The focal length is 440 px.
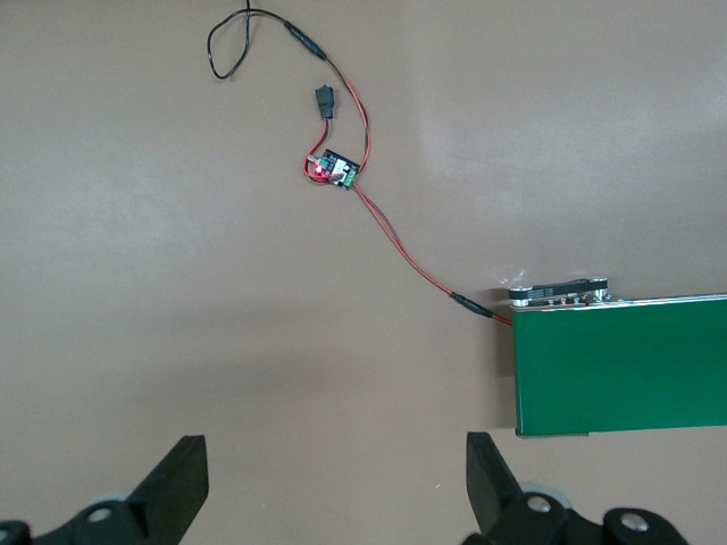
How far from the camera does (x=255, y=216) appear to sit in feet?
1.907

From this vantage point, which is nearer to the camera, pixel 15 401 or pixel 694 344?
pixel 694 344

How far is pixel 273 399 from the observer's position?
607 mm

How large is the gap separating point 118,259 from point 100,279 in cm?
4.0

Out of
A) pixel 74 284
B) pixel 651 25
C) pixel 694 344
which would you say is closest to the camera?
pixel 694 344

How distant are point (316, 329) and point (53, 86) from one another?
47.4 cm

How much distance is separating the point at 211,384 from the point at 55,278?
0.866 ft

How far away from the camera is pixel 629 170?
0.544 m

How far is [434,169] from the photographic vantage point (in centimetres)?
56.0

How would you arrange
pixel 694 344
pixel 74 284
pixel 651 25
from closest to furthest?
pixel 694 344, pixel 651 25, pixel 74 284

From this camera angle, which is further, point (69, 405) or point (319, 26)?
point (69, 405)

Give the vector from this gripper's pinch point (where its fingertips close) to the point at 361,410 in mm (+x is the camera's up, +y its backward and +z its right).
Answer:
(-120, -437, 3)

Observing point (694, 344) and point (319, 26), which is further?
point (319, 26)

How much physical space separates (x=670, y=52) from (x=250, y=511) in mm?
814

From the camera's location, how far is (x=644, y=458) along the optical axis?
0.583m

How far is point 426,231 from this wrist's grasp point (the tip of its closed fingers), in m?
0.432

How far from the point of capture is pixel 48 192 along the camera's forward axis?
595 millimetres

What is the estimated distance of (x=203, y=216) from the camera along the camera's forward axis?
0.586 m

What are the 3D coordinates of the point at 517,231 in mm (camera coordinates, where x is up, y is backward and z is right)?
(59, -561, 192)

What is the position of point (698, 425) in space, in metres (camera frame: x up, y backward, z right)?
(-0.168, -0.495, 0.376)

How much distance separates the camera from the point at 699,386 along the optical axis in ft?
1.619

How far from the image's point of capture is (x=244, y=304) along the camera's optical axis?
59.5cm

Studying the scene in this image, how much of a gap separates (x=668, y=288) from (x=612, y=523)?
1.863ft

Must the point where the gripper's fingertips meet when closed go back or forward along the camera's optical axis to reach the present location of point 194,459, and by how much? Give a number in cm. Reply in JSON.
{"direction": "back", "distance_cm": 2.5}

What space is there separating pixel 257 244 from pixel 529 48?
422 mm

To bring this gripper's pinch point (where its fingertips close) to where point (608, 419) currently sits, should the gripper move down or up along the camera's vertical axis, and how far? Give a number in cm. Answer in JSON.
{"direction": "down", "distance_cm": 10.2}

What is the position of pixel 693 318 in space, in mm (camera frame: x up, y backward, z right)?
(-46, -487, 365)
